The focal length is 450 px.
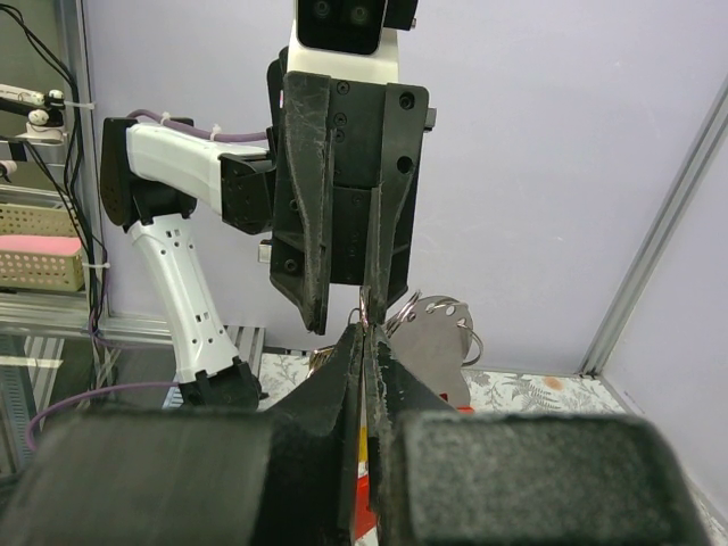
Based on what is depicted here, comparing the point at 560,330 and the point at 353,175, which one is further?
the point at 560,330

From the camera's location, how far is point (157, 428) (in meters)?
0.034

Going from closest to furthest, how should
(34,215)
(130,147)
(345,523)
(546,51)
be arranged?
1. (345,523)
2. (130,147)
3. (546,51)
4. (34,215)

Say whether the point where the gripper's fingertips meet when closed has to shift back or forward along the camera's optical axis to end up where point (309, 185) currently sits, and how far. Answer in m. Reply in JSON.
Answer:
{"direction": "forward", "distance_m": 0.038}

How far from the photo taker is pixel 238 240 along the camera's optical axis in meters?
0.789

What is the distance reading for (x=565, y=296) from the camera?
36.23 inches

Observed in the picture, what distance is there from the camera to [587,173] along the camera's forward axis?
799 mm

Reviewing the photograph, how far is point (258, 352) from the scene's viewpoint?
0.813m

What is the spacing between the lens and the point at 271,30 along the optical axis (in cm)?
63.7

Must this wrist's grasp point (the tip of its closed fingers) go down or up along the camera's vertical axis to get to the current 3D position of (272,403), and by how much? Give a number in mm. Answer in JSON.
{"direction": "down", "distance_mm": 180}

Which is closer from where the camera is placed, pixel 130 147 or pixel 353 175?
pixel 353 175

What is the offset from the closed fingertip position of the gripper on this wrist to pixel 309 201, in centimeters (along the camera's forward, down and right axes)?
(3.4, -5.0, -2.3)

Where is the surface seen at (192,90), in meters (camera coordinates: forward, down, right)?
(0.663, -0.282, -0.263)

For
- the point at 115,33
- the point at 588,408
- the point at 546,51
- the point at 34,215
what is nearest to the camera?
the point at 115,33

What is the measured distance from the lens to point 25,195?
3.725 ft

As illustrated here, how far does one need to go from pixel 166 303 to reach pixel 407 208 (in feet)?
1.283

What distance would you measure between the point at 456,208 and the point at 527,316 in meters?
0.300

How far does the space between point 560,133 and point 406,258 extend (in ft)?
2.155

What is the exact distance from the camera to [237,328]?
34.04 inches

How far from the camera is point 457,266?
86.0cm

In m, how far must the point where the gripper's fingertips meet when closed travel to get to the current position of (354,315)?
0.741

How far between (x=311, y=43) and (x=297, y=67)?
0.013 metres

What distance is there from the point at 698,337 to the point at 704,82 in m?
0.435

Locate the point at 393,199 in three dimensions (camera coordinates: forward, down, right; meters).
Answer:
(0.192, -0.034, 0.011)

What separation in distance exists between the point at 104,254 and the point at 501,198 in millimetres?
701

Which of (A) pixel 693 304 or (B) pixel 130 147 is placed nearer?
(B) pixel 130 147

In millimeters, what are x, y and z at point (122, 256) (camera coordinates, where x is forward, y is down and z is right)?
(771, -38, -428)
